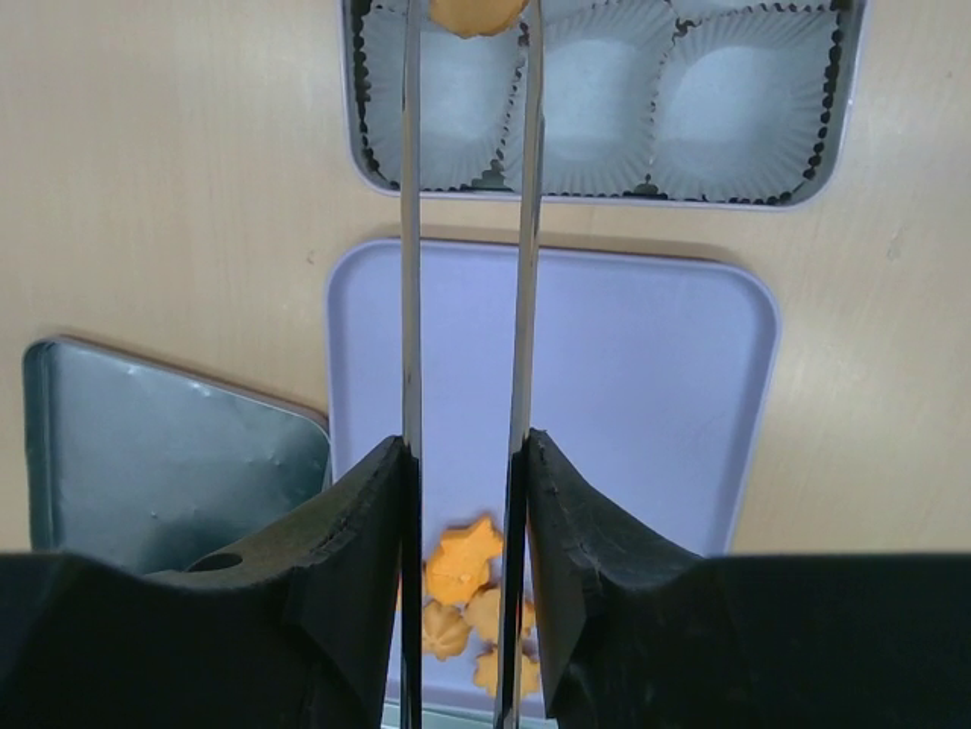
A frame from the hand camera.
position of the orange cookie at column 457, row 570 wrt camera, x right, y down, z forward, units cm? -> (-1.8, 11.6, 34.4)
